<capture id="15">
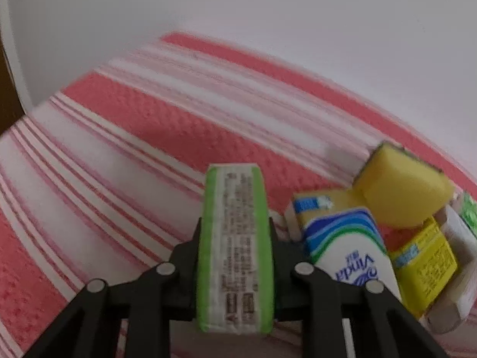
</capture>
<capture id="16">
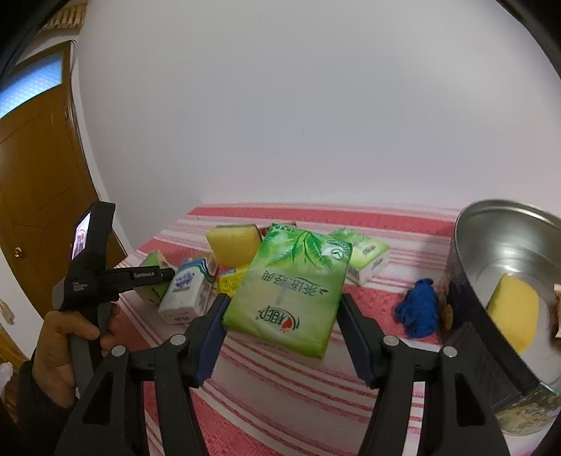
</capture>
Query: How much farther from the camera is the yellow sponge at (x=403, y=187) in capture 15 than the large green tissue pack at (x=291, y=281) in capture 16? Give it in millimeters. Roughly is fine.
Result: 25 millimetres
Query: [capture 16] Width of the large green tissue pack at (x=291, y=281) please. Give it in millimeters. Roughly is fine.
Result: 50 millimetres
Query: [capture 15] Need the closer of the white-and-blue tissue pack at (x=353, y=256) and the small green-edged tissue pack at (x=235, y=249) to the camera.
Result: the small green-edged tissue pack
